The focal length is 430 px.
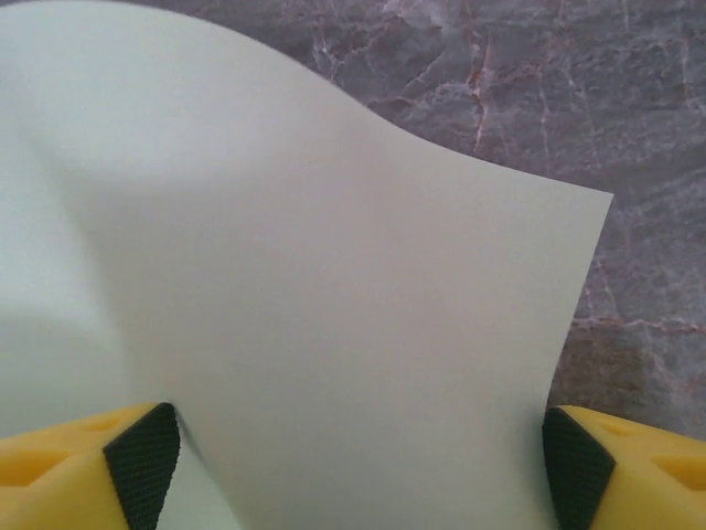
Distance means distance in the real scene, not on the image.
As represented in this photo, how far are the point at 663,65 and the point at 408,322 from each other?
0.07m

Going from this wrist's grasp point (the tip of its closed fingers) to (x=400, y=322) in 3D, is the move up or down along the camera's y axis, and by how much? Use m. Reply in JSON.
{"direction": "up", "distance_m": 0.022}

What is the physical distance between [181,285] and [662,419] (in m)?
0.11

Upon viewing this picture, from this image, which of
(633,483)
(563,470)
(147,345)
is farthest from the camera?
(147,345)

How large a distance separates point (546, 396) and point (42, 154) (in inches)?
5.07

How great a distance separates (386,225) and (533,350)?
0.04 metres

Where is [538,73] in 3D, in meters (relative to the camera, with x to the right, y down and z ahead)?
(0.037, -0.038, 0.086)

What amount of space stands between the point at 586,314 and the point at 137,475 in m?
0.09

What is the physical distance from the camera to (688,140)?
0.273ft

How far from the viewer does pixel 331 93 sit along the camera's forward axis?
3.67 inches

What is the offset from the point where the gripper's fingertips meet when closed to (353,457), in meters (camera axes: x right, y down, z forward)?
(-0.001, 0.009, 0.004)

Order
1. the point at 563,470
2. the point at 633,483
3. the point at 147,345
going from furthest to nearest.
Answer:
1. the point at 147,345
2. the point at 563,470
3. the point at 633,483

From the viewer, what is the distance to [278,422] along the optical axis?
0.10 metres

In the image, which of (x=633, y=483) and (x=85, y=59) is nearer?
(x=633, y=483)

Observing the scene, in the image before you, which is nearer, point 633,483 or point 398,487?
point 633,483

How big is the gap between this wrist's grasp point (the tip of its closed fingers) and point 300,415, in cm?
1.4

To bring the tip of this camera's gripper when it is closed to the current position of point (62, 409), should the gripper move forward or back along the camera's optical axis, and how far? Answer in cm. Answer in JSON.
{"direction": "forward", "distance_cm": 1.8}

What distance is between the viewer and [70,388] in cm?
11.0

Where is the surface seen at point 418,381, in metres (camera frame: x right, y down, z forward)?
(0.013, 0.026, 0.093)

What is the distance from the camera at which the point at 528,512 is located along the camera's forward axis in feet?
0.31

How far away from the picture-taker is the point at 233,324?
3.91 inches

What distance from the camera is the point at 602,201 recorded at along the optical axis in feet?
0.28

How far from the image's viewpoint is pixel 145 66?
0.10 metres

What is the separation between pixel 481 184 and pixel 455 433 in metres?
0.05

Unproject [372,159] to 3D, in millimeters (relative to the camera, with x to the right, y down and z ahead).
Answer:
(3, -22, 92)

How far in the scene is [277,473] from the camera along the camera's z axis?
0.333 ft

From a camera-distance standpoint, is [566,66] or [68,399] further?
[68,399]
